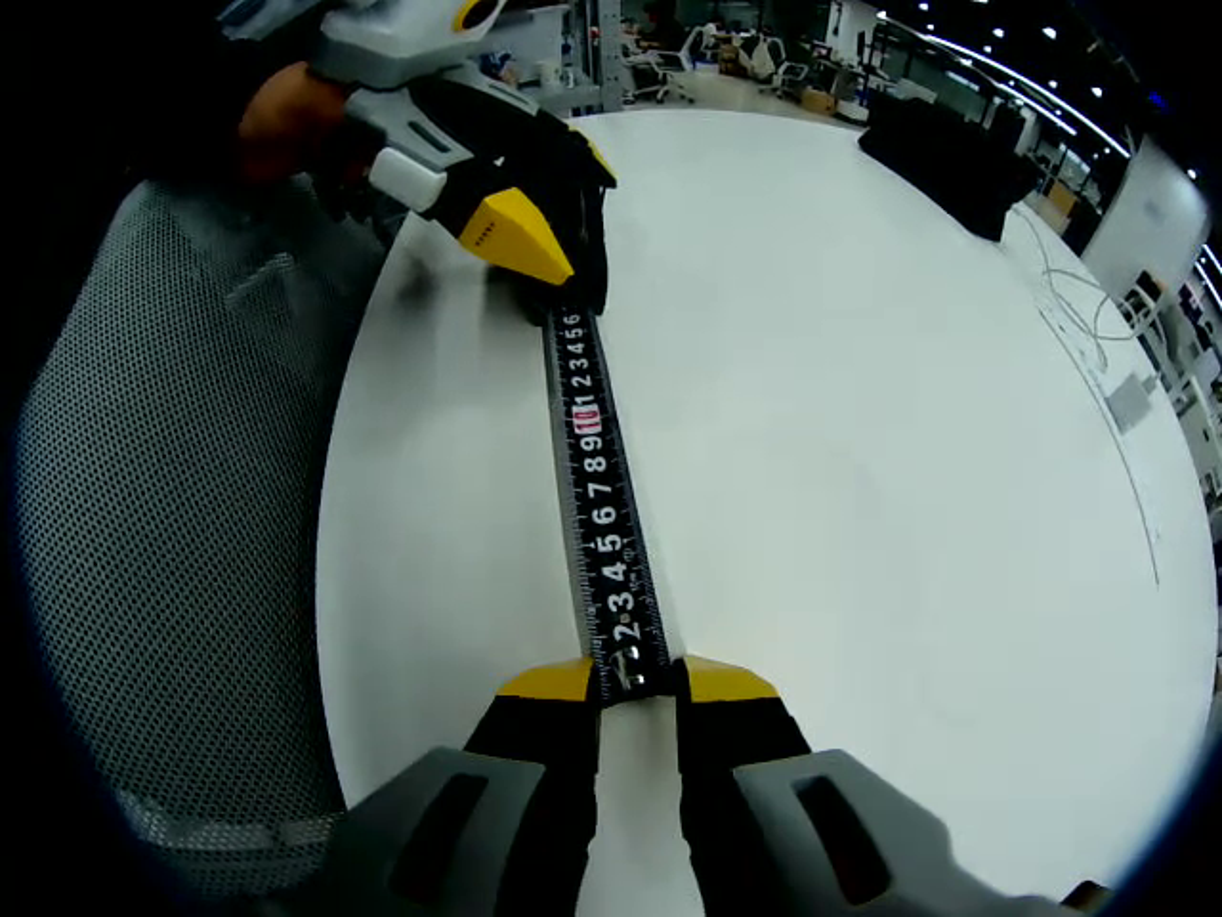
> How wide does the hand have to open to take the black tape measure at (608, 562) in meters?
0.024 m
